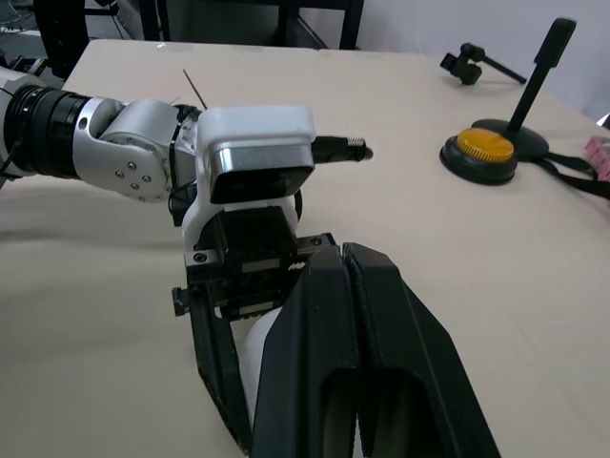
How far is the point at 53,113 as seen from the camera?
227 millimetres

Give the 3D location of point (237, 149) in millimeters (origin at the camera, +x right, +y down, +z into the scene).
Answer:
(-26, -31, 140)

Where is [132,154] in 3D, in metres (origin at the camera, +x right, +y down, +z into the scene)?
(-0.106, -0.047, 0.224)

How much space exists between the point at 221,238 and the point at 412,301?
0.383 ft

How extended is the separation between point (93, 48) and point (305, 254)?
0.589 m

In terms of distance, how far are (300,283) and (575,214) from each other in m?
0.433

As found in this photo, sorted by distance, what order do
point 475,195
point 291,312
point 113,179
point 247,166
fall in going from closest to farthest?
point 291,312 → point 247,166 → point 113,179 → point 475,195

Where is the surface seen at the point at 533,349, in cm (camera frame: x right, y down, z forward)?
(15.9, 8.3, 25.7)

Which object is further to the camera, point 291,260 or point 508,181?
point 508,181

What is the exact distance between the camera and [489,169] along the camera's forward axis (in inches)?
15.78

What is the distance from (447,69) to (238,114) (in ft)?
1.896

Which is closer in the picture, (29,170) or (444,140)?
(29,170)

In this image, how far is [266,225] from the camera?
0.582ft

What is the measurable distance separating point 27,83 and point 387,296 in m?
0.279

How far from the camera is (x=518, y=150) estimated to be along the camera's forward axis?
0.447m

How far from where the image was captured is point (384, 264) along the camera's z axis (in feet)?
0.254

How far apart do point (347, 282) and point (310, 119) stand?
0.098m

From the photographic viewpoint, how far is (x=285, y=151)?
0.481 feet

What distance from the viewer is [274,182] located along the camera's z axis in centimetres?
15.7

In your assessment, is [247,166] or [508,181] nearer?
[247,166]

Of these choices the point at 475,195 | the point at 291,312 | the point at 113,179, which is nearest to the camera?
the point at 291,312

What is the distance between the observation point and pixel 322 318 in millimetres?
64

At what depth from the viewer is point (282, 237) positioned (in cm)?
17.6
